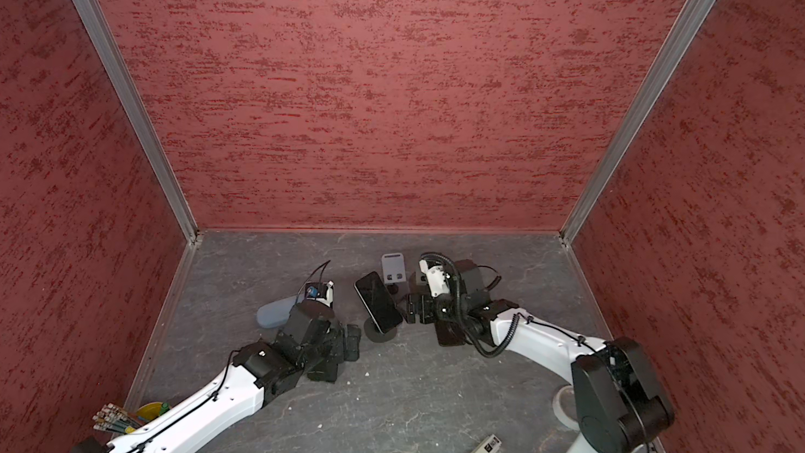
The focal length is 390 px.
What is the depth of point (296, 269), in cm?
115.2
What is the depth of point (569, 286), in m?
1.116
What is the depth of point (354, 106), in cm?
93.7
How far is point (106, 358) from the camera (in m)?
0.862
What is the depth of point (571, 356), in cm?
51.5
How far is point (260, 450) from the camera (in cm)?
83.3
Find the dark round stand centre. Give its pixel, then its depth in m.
(373, 332), 0.980 m
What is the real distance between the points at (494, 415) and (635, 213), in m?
0.608
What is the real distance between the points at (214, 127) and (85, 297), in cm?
49.4
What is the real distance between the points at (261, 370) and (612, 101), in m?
0.996
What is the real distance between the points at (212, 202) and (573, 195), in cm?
107.3
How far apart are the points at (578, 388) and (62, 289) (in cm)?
87.2
